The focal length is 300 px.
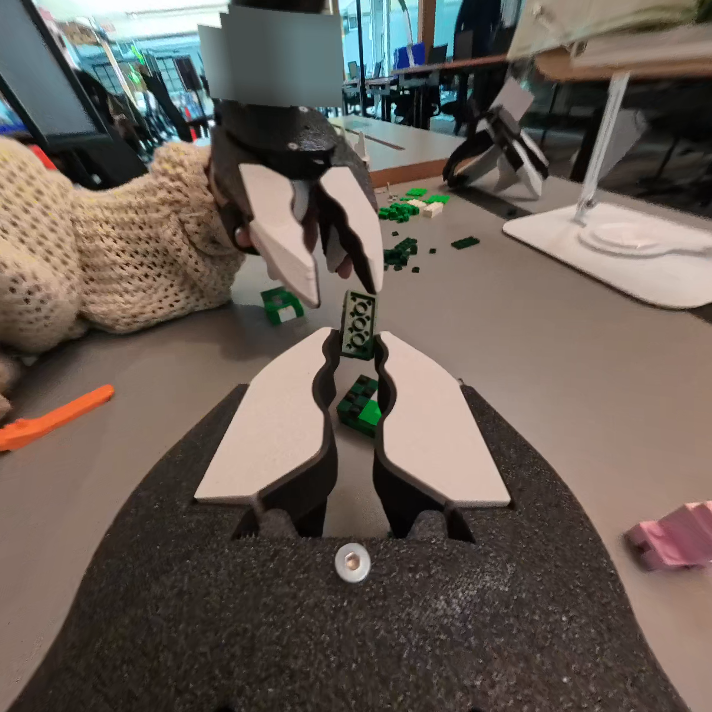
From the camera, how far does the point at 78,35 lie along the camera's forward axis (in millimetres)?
4416

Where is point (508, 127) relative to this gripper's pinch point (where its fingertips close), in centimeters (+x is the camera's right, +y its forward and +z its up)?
(22.7, 30.4, 33.2)

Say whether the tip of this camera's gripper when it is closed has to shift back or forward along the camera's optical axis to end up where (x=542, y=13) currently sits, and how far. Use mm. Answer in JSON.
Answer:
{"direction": "forward", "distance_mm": 166}

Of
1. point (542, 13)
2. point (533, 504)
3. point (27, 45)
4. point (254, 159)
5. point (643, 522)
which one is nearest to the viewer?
point (533, 504)

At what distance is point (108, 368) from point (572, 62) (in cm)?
52.4

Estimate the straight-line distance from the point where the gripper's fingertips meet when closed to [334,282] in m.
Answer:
0.22

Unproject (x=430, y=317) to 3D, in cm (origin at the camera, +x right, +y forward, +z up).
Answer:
(7.0, 27.8, 3.6)

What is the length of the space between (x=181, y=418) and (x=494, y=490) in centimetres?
22.0

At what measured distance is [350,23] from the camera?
4.67m

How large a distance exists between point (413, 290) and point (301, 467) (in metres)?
0.27

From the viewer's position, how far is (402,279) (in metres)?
0.33

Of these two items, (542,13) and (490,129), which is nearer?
(542,13)

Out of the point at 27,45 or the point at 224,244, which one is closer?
the point at 224,244

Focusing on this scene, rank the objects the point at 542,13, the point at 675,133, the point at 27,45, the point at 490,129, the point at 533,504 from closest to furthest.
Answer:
the point at 533,504 < the point at 542,13 < the point at 490,129 < the point at 27,45 < the point at 675,133

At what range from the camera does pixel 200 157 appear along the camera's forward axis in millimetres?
249

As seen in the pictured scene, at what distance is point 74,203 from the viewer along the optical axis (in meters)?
0.26

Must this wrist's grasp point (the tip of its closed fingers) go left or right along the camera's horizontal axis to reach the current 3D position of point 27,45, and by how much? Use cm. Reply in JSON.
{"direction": "left", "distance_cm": 58.4}

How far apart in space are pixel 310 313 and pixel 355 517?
19.8cm

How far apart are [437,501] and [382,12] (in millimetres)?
6559

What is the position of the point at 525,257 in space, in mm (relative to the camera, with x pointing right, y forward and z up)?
(194, 341, 113)

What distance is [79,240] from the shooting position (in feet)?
0.86

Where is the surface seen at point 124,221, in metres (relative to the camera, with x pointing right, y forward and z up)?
(-0.203, 0.262, 0.118)

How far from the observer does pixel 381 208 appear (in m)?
0.50

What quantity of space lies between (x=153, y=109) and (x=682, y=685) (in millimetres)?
6281

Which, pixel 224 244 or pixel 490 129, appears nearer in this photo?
pixel 224 244

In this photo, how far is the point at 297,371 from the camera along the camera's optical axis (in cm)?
9.9

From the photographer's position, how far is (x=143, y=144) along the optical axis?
423.9 cm
